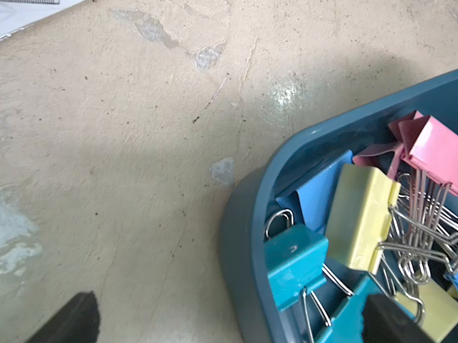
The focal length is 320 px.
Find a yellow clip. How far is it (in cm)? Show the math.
Location: (366, 189)
Endpoints: (330, 209), (389, 225)
Apparent size = sqrt((389 - 330)^2 + (225 - 209)^2) = 61 px
True size ≈ 3.3 cm
Distance = focal length * true size / apparent size = 320 * 3.3 / 61 = 17.3 cm
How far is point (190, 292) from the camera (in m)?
0.161
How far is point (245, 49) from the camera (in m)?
0.211
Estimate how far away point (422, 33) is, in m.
0.300
